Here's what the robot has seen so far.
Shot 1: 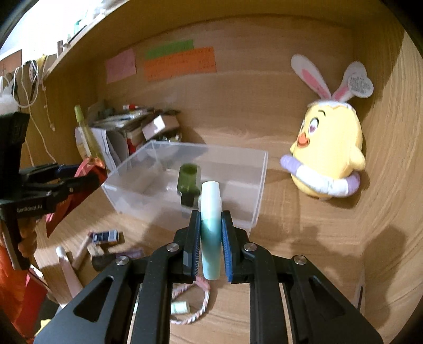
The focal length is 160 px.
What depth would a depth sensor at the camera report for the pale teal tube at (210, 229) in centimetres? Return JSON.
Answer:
{"value_cm": 10}
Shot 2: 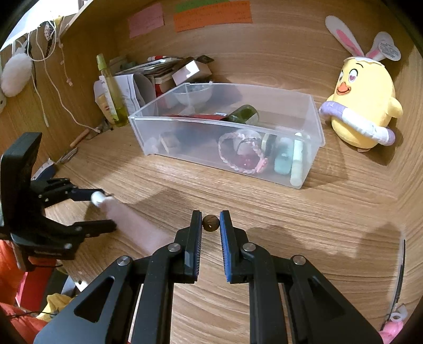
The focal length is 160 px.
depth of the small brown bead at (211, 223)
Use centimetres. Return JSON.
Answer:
{"value_cm": 12}
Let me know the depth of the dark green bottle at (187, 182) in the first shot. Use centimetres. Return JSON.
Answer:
{"value_cm": 26}
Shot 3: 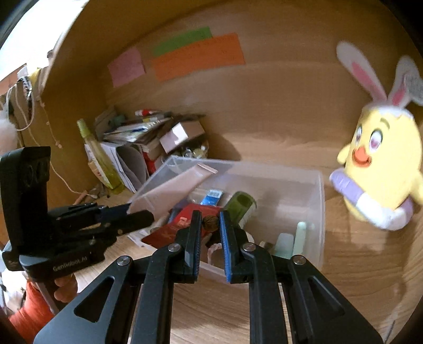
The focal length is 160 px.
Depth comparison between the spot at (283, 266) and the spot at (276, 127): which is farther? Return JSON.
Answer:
{"value": "spot at (276, 127)"}
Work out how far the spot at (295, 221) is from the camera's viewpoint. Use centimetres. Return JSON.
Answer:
{"value_cm": 22}
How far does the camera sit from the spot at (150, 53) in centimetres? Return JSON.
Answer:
{"value_cm": 28}
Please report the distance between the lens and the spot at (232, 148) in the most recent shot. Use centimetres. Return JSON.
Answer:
{"value_cm": 37}
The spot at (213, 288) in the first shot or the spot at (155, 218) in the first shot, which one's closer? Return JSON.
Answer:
{"value": "spot at (213, 288) in the first shot"}
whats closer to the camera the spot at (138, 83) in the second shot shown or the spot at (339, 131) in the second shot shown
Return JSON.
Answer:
{"value": "spot at (339, 131) in the second shot shown"}
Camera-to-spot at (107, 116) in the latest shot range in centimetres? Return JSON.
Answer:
{"value_cm": 40}
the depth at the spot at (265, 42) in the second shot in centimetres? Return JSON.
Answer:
{"value_cm": 26}
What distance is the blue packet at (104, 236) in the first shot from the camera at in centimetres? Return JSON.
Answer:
{"value_cm": 23}
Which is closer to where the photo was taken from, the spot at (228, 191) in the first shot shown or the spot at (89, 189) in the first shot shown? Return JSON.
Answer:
{"value": "spot at (89, 189) in the first shot shown"}
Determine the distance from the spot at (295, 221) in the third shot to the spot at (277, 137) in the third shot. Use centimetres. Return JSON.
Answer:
{"value_cm": 17}
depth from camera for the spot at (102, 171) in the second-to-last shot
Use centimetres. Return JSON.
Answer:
{"value_cm": 26}
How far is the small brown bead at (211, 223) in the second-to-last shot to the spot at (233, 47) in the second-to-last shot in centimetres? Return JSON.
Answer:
{"value_cm": 39}
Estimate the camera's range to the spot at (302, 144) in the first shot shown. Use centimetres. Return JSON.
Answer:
{"value_cm": 24}
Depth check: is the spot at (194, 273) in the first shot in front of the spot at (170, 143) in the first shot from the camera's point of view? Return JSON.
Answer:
{"value": true}
